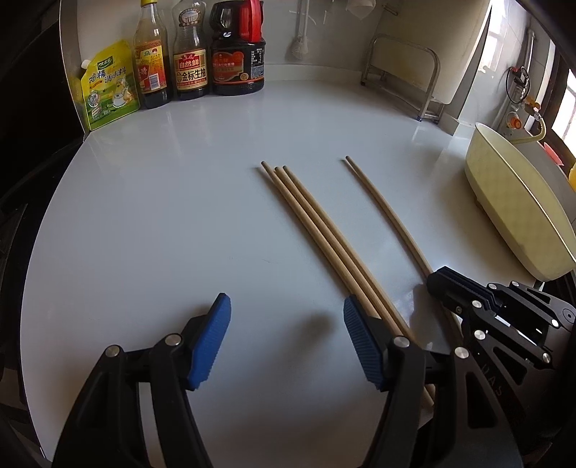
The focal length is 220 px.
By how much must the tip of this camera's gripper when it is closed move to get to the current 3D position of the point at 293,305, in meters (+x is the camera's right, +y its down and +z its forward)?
(0.004, 0.004, -0.001)

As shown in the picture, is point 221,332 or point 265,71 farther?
point 265,71

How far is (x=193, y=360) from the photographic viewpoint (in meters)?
0.067

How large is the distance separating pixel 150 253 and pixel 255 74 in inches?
13.74

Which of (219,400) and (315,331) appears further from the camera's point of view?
(315,331)

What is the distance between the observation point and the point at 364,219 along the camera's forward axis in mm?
174

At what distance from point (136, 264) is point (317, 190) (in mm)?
161

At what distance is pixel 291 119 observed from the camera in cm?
27.1

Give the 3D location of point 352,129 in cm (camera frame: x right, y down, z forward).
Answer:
(9.1, -15.7, 27.1)

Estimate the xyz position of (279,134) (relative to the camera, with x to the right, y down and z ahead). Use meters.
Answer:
(-0.009, -0.129, 0.243)

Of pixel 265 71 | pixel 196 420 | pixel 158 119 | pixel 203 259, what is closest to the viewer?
pixel 196 420

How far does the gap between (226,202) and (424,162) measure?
10.23 inches

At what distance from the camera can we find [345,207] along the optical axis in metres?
0.180

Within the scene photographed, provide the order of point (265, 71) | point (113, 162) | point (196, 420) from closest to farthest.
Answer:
point (196, 420), point (113, 162), point (265, 71)

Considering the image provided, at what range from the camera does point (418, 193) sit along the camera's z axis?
0.666 feet

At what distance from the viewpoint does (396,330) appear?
11.9 cm

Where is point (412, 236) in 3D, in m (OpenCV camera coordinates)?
(0.107, -0.004, 0.168)

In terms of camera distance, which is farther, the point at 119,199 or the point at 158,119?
the point at 158,119

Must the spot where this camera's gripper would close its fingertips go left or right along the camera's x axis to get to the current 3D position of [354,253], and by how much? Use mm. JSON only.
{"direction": "right", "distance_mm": 47}

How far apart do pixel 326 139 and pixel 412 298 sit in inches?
7.96

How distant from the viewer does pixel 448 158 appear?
27.0 centimetres

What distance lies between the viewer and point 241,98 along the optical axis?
314 mm

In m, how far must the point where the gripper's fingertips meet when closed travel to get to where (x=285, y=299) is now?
0.001

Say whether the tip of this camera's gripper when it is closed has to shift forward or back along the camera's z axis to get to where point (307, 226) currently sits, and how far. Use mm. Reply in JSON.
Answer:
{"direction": "forward", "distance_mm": 30}

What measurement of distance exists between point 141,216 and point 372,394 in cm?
21.6

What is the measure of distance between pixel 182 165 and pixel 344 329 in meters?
0.208

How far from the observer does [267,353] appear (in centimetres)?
11.2
